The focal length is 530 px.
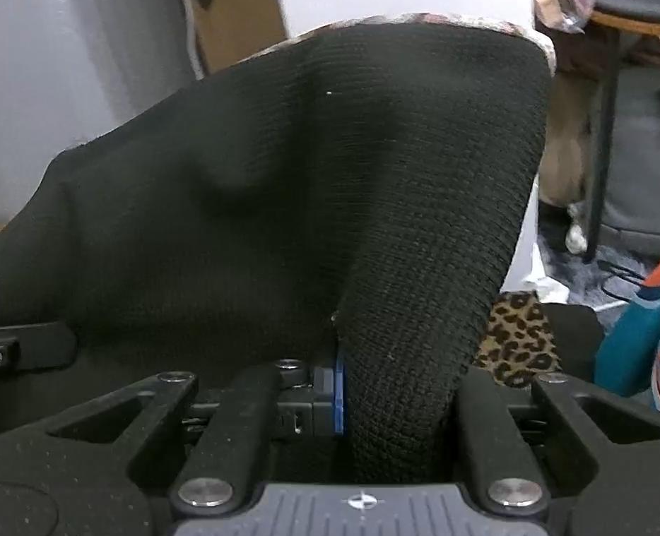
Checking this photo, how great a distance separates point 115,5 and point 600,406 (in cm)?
81.3

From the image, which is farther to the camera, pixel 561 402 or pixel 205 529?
pixel 561 402

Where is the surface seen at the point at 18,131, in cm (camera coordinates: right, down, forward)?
(-50.5, -20.4, 71.2)

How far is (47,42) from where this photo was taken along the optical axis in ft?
1.980

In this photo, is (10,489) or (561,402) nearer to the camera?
(10,489)

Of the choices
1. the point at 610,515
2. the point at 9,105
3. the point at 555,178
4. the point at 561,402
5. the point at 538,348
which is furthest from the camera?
the point at 555,178

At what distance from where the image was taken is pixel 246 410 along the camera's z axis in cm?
8.1

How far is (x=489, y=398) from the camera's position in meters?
0.083

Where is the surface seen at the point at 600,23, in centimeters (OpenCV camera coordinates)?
(31.5, -28.2, 50.5)

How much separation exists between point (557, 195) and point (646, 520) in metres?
0.864

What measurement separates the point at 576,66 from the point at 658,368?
581mm

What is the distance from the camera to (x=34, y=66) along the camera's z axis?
24.83 inches

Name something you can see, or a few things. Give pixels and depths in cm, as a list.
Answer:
- tall grey washing machine [39, 20]: 58.2 cm

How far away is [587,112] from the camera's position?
73.2 centimetres

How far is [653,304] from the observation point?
378 mm

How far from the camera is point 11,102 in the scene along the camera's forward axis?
677 mm

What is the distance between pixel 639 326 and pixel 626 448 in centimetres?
41.3

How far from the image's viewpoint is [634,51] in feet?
2.058
